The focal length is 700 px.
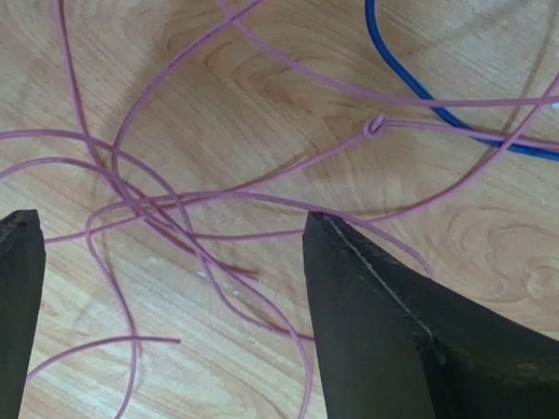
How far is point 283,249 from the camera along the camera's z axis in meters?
0.178

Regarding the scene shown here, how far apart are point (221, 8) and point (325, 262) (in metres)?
0.059

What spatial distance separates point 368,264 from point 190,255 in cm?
7.8

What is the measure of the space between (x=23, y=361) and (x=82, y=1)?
76 millimetres

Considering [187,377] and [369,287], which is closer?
[369,287]

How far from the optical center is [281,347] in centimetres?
19.5

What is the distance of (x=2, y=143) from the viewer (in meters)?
0.165

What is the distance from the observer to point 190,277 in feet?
0.604

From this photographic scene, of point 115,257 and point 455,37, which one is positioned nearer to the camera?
point 455,37

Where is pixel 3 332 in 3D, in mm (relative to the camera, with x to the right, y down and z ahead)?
(-46, 20, 111)

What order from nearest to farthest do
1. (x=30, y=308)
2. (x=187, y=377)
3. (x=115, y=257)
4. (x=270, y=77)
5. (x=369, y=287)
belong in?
(x=369, y=287)
(x=30, y=308)
(x=270, y=77)
(x=115, y=257)
(x=187, y=377)

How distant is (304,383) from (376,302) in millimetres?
110

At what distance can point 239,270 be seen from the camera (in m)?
0.182

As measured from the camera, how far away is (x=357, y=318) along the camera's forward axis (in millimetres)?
106

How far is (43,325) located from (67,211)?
41 millimetres

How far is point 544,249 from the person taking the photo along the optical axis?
0.175 metres

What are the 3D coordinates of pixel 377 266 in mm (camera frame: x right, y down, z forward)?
(14, 9, 112)

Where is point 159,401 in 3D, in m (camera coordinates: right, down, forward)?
(-0.036, 0.057, 0.209)

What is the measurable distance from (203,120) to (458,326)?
0.288 feet

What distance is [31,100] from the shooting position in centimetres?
15.8

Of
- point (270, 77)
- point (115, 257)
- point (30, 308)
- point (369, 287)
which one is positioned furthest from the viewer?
point (115, 257)

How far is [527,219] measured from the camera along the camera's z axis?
0.171 metres

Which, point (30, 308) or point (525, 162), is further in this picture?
point (525, 162)
